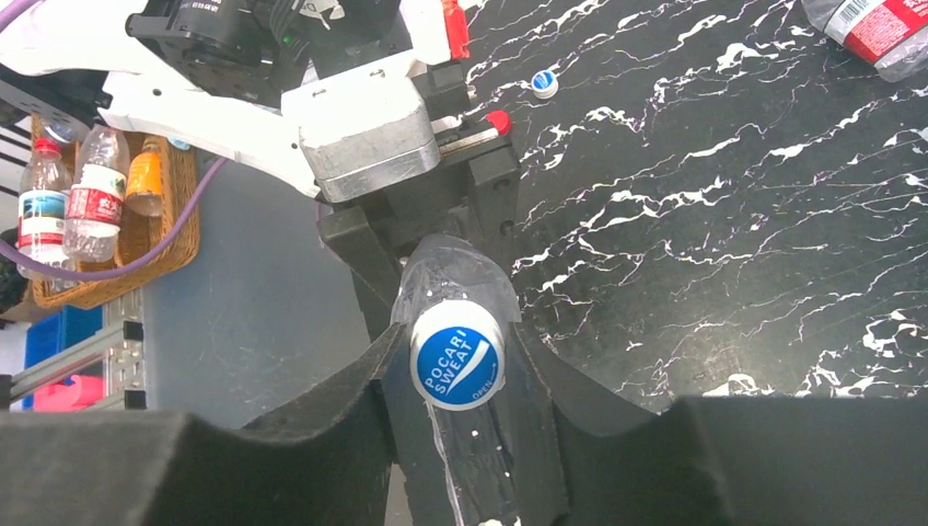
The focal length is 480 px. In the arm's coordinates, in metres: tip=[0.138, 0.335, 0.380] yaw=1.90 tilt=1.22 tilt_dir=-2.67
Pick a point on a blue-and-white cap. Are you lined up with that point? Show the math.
Blue-and-white cap: pixel (455, 345)
Spot straight below the gripper: (458, 328)
Error right in the image ≈ 0.002 m
Error up in the image ≈ -0.006 m
Image right, in the arm's axes = (cos(yaw), sin(yaw)) = (cos(1.90), sin(1.90)) = (-0.323, 0.946)
Image up, in the arm's axes = (-sin(yaw), cos(yaw)) = (-0.946, -0.323)
Move = error right × image right + error up × image up = 0.002 × (-0.323, 0.946) + (-0.006) × (-0.946, -0.323) = (0.005, 0.004) m
Goal = tip + move = (0.138, 0.335) + (0.005, 0.004) = (0.143, 0.339) m
Length of the move = √(0.005² + 0.004²) = 0.006 m
Lined up (within 0.02 m)? 0.006 < 0.02, so yes
